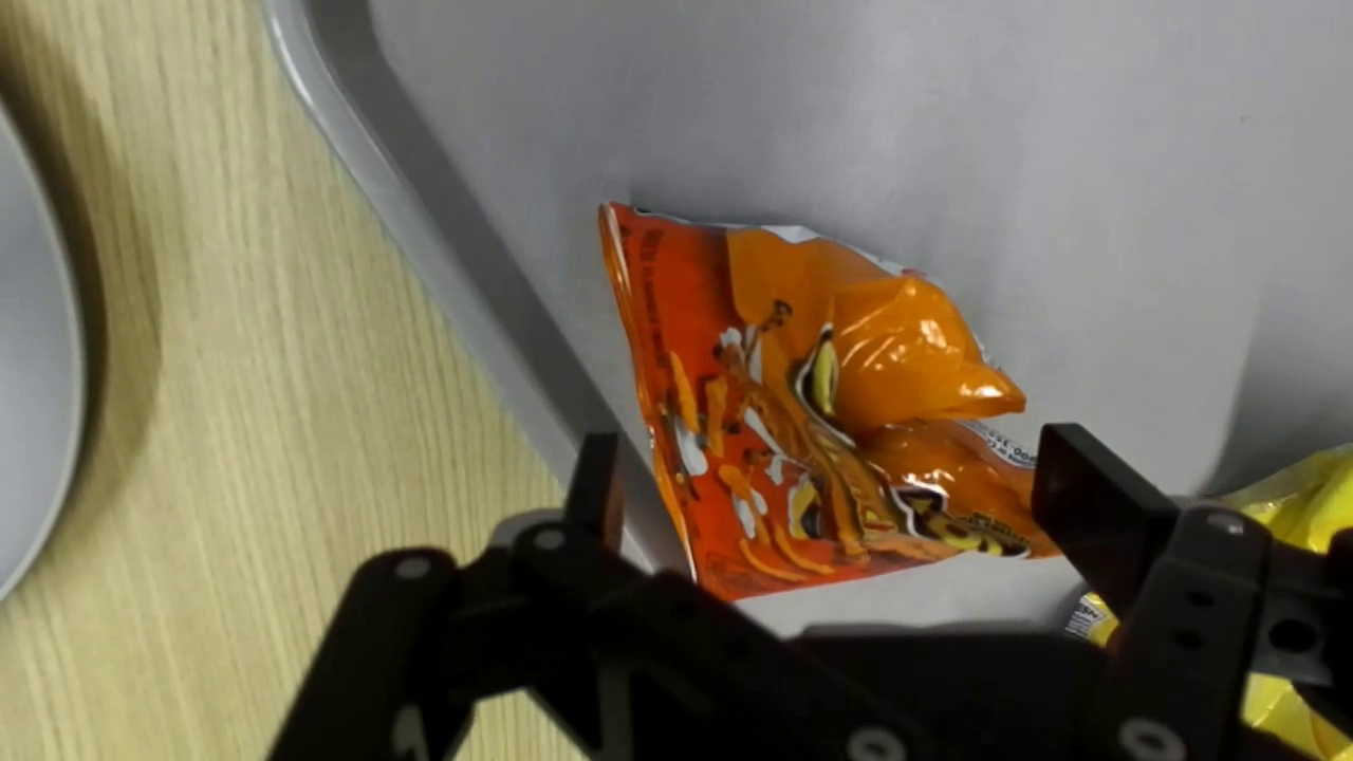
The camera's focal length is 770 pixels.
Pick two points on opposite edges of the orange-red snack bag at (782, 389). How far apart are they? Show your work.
Real size ≈ 8.7 cm
Edge pixels: (644, 420), (979, 347)
Size in the image = sqrt((979 - 644)^2 + (420 - 347)^2) = 343 px
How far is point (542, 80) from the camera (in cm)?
20.2
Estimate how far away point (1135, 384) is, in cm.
22.9
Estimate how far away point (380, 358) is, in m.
0.23
